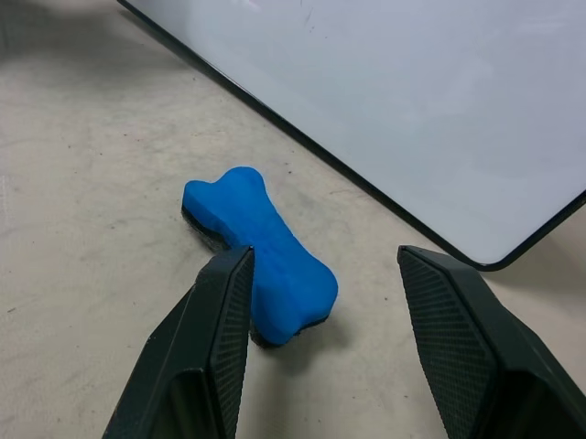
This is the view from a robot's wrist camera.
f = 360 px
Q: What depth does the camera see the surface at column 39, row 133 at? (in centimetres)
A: 16.5 cm
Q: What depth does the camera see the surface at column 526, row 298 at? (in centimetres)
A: 18.3 cm
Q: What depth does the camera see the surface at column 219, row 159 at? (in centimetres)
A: 18.9 cm
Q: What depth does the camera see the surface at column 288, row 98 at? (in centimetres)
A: 20.6 cm
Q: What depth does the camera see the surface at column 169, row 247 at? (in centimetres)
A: 14.8 cm
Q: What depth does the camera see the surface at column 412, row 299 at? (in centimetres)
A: 9.7 cm
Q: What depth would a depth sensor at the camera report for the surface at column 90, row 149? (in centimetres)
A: 16.8 cm
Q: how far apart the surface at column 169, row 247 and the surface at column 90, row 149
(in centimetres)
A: 6.6 cm
